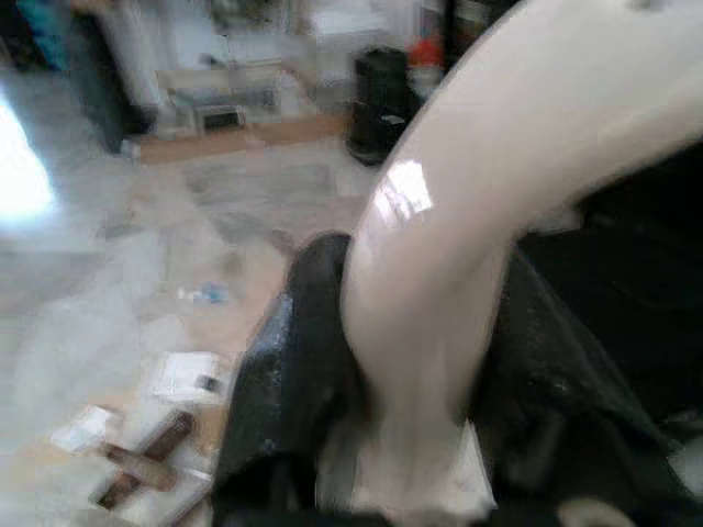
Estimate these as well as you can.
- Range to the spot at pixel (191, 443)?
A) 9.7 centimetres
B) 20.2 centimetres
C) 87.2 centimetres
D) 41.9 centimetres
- C
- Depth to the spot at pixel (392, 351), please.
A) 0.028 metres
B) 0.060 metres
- B
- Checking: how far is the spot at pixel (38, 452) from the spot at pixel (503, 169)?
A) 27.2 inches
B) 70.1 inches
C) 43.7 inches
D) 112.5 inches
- C
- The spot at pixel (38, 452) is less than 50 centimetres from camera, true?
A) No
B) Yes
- A
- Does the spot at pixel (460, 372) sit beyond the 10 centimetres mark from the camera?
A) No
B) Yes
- A
